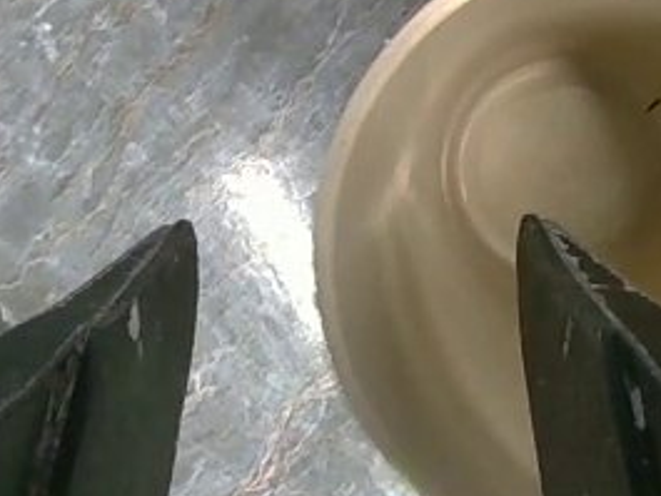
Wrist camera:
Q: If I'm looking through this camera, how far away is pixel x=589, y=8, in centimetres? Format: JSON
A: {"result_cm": 17.1}
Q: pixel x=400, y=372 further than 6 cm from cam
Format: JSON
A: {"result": true}
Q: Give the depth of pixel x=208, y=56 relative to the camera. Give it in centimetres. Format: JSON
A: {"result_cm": 25.8}
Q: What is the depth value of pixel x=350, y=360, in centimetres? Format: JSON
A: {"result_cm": 13.1}
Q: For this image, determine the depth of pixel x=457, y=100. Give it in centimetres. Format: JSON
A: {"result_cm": 24.3}
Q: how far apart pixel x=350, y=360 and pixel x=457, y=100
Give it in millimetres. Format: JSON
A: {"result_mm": 127}
